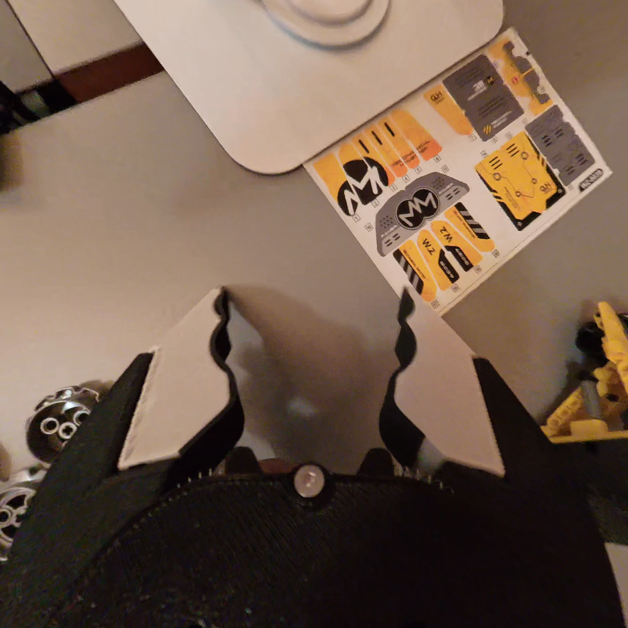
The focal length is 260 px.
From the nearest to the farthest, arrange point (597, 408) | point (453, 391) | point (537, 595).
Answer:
point (537, 595) < point (453, 391) < point (597, 408)

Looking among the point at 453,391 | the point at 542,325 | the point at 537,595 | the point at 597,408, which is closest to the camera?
the point at 537,595

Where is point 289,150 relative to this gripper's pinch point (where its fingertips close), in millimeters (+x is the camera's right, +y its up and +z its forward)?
(-14, 84, 6)

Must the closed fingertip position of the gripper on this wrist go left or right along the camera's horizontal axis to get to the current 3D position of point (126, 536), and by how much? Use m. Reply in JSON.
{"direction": "left", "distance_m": 0.032}

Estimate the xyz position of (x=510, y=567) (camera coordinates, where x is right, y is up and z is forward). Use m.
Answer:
(0.031, -0.040, 0.041)

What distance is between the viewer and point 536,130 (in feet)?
0.617

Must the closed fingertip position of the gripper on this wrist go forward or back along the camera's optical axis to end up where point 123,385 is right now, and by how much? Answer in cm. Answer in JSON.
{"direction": "back", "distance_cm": 7.6}

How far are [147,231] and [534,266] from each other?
0.248m

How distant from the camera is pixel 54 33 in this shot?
5.74 inches

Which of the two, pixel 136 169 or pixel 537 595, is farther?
pixel 136 169

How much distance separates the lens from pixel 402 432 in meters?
0.068

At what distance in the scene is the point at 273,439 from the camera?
0.151 metres

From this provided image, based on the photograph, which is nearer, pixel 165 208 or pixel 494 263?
pixel 165 208

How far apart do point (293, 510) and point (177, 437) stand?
0.034 m

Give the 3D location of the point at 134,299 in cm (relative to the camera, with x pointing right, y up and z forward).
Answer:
(-9.8, 0.8, 14.5)

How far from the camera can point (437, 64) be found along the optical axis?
0.176 m

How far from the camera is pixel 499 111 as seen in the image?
0.606 ft

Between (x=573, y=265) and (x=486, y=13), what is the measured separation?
186mm

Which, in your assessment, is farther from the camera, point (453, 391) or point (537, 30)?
point (537, 30)

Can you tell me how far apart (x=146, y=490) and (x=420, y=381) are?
0.073 metres

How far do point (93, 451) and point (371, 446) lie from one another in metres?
0.138

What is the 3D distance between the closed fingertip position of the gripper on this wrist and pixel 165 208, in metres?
0.096

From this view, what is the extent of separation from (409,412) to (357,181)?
147mm

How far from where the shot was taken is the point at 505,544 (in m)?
0.044

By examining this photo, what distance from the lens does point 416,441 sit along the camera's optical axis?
0.065 metres

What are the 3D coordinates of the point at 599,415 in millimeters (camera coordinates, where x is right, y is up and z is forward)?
(154, -55, 142)

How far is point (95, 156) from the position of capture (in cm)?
14.6
